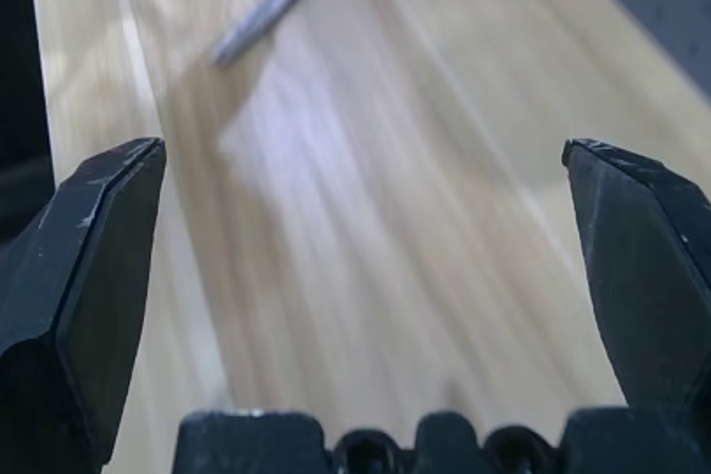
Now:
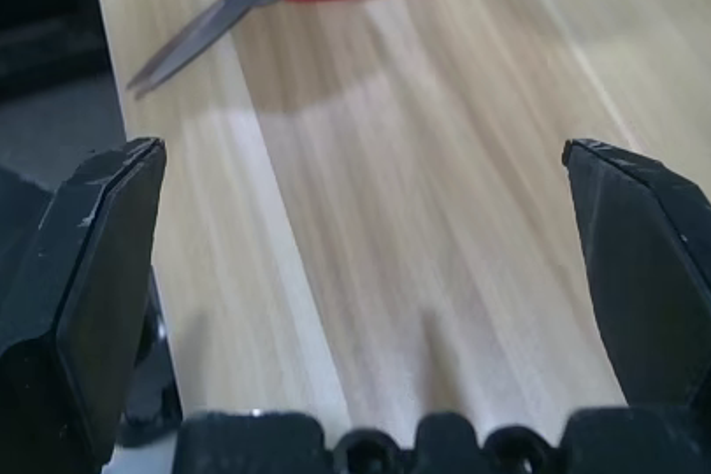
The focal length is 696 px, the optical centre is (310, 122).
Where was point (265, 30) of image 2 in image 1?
[216, 186]
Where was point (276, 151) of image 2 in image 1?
[222, 315]
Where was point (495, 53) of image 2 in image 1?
[446, 200]
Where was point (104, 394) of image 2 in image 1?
on the gripper
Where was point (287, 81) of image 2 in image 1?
[235, 239]
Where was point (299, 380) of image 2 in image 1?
out of view
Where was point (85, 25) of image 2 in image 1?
hidden
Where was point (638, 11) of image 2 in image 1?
hidden
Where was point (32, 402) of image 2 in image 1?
on the gripper
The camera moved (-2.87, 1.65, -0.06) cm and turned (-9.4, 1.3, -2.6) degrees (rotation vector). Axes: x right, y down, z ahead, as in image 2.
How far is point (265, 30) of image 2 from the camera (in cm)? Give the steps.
Match in image 1: (216, 186)
Lens distortion: small
Without the rotation = (216, 186) rotated by (9.4, -1.3, 2.6) degrees = (200, 67)
Shift in x = 200 - 265 = -65 px
Pixels from centre = 200 - 310 = -110 px
Depth = (focal length * move right - pixels from centre * move ahead) / shift = (696 * (-2.87) - (-110) * (-0.06)) / (-65) = (-1997.52 - 6.6) / (-65) = -2004.12 / (-65) = 30.8 cm
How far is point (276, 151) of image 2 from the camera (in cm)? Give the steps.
Match in image 1: (222, 315)
Lens distortion: small
Without the rotation = (222, 315) rotated by (9.4, -1.3, 2.6) degrees = (203, 192)
Shift in x = 203 - 276 = -73 px
Pixels from centre = 203 - 310 = -107 px
Depth = (focal length * move right - pixels from centre * move ahead) / shift = (696 * (-2.87) - (-107) * (-0.06)) / (-73) = (-1997.52 - 6.42) / (-73) = -2003.94 / (-73) = 27.5 cm
